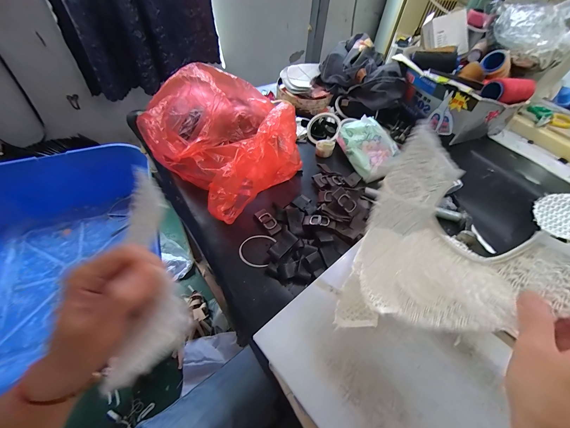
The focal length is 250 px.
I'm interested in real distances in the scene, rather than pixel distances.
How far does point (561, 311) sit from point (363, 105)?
23.91 inches

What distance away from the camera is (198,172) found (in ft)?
1.86

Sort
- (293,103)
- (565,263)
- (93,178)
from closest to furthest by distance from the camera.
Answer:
(565,263)
(293,103)
(93,178)

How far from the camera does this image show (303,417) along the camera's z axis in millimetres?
297

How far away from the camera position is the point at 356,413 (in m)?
0.29

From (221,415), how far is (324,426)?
7.46 inches

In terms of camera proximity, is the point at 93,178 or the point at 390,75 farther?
the point at 93,178

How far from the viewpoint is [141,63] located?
45.66 inches

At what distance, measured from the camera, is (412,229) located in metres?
0.28

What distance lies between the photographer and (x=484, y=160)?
568 mm

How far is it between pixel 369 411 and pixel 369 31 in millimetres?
2484

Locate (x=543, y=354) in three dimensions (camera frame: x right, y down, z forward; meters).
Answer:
(0.187, 0.101, 0.178)

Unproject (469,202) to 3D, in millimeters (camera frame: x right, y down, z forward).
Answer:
(434, -28, 578)

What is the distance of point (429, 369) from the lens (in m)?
0.32

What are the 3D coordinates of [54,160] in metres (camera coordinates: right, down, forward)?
(-0.675, -0.156, 0.719)

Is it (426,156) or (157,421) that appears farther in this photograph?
(157,421)

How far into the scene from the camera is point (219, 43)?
129.8 centimetres

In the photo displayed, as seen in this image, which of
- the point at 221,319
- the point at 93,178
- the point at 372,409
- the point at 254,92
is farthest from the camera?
the point at 221,319

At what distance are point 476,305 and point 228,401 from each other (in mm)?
385

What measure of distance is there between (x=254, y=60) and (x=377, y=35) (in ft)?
3.42

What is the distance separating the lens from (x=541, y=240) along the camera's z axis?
22.8 cm

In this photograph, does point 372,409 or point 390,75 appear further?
point 390,75

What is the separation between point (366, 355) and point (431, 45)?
0.76 m
